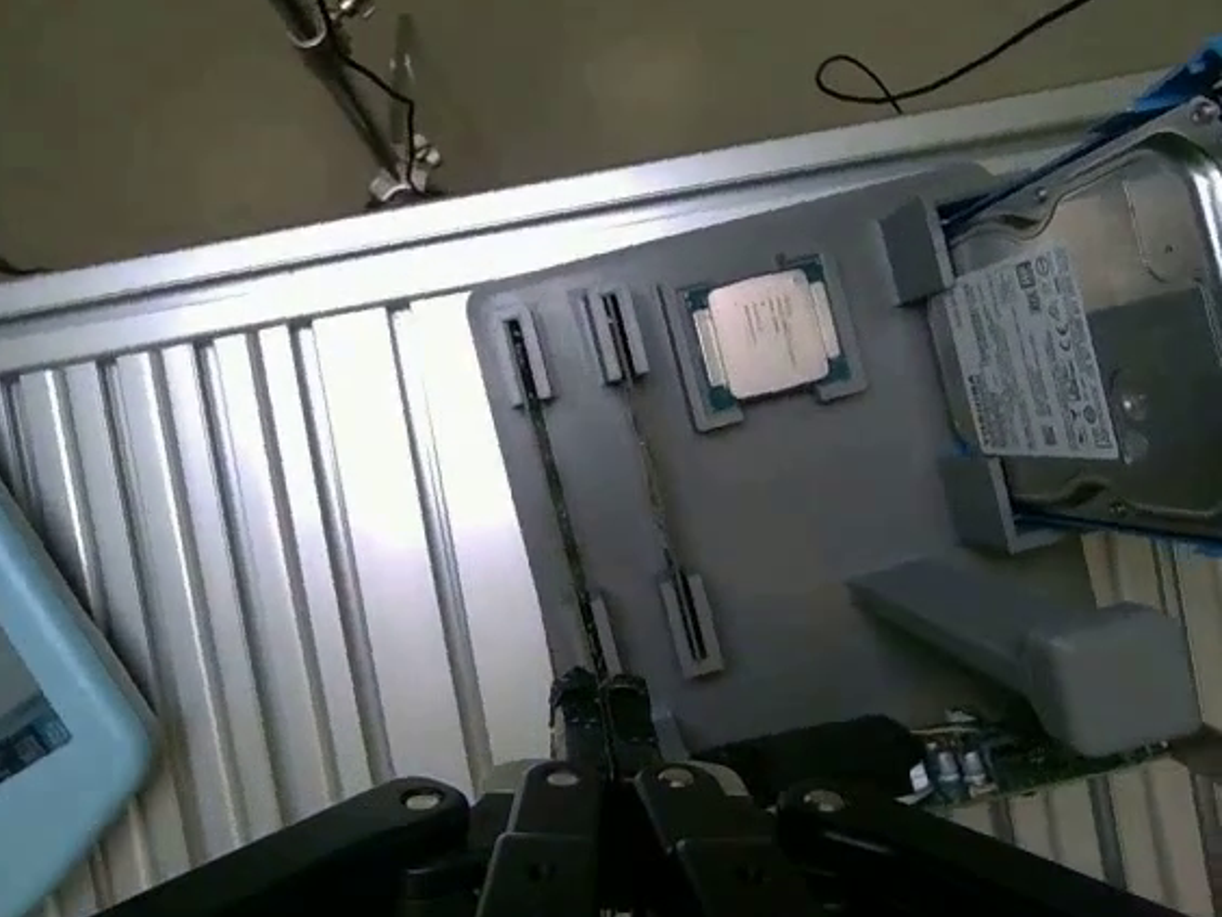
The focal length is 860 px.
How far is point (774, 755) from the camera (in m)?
0.283
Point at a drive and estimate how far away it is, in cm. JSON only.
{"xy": [1093, 358], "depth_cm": 22.7}
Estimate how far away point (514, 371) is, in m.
0.299
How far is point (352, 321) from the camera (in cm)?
33.6
